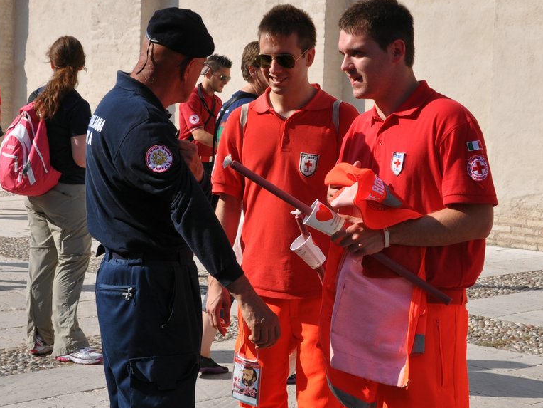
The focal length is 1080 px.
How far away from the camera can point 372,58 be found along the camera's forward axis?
3238 mm

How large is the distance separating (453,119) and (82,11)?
1453cm

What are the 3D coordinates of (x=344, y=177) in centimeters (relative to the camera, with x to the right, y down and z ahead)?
(21, -8, 307)

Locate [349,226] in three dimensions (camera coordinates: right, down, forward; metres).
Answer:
(0.22, 0.06, 3.08)

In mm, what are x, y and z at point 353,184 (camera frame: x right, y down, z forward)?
(231, -54, 3031)

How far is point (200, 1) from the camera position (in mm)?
15394

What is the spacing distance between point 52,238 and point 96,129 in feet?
10.6

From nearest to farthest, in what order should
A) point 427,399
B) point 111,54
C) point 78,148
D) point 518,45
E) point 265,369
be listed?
point 427,399, point 265,369, point 78,148, point 518,45, point 111,54

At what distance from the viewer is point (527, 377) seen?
20.9 ft

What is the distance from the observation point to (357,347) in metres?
3.13

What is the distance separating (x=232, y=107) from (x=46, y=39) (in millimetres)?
12176

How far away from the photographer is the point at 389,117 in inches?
128

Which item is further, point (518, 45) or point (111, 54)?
point (111, 54)

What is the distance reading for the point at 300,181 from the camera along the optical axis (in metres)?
4.10

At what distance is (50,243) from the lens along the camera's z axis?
21.4 feet

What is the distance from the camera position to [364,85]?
10.7 ft

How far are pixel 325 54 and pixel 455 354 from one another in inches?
423

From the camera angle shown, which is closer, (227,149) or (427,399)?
(427,399)

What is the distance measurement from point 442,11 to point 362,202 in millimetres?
10077

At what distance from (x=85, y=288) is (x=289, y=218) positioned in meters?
5.05

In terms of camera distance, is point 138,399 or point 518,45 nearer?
point 138,399

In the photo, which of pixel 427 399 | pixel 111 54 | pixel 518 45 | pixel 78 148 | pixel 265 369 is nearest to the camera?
pixel 427 399

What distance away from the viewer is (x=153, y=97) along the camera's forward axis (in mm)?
3405
